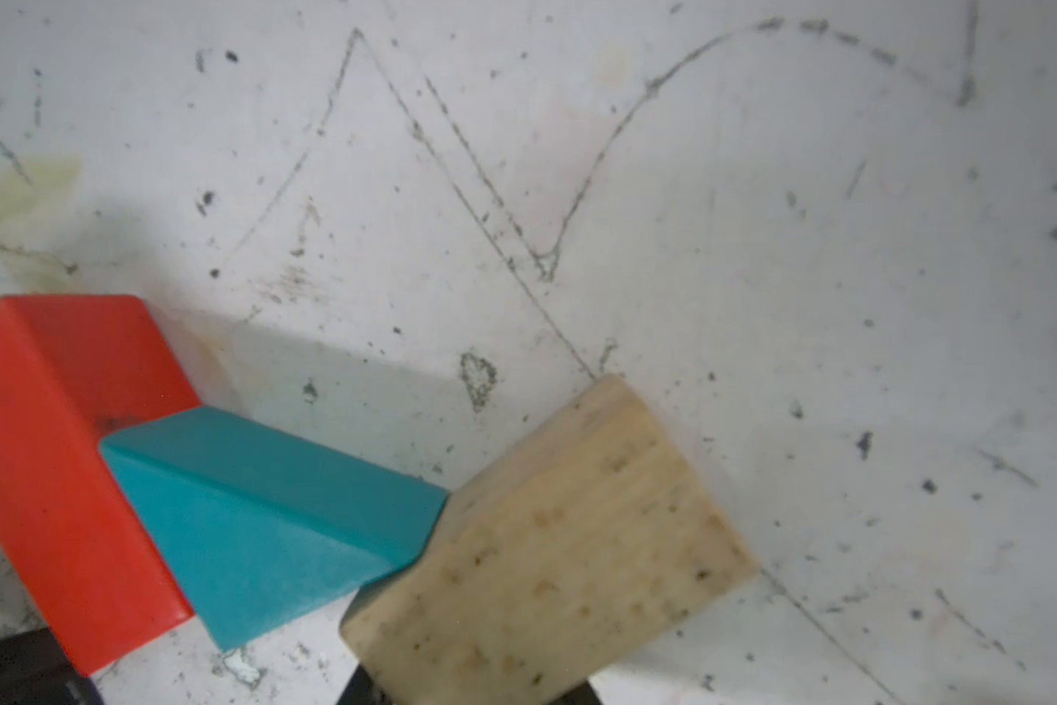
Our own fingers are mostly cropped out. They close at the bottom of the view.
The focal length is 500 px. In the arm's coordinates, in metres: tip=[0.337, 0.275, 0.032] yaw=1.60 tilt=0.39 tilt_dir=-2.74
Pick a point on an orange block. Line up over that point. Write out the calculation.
Orange block: pixel (60, 369)
Spot straight below the gripper: (462, 679)
Error right in the image ≈ -0.066 m
Error up in the image ≈ 0.056 m
Image right, in the arm's axes = (cos(yaw), sin(yaw)) = (cos(1.60), sin(1.60)) = (-0.029, 1.000)
Image up, in the arm's axes = (-sin(yaw), cos(yaw)) = (-1.000, -0.029)
Move = error right × image right + error up × image up = -0.066 × (-0.029, 1.000) + 0.056 × (-1.000, -0.029) = (-0.054, -0.068) m
Goal = tip + move = (0.337, 0.275) + (-0.054, -0.068) = (0.283, 0.207) m
Length of the move = √((-0.054)² + (-0.068)²) = 0.087 m
Lined up already (within 0.02 m)? 0.087 ≥ 0.02, so no
